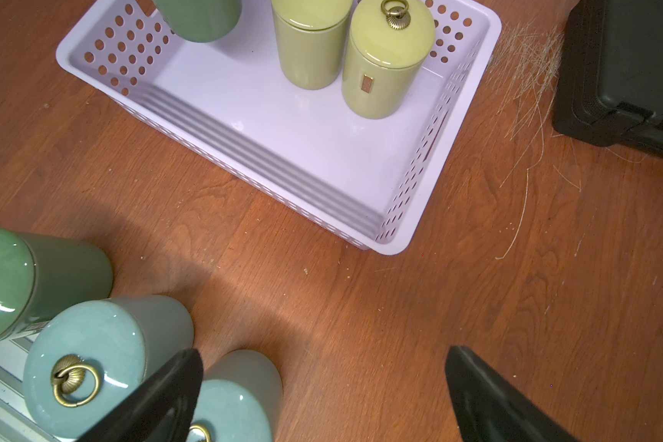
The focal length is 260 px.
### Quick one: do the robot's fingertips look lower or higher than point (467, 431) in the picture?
higher

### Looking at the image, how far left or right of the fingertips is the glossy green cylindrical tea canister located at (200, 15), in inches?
left 4.5in

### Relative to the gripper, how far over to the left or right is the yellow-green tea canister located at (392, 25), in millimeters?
right 56mm

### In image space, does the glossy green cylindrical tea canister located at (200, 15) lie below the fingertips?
no

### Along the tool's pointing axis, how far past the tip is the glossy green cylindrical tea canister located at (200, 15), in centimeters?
21.4cm

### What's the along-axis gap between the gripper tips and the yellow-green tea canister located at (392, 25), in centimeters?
21.1cm

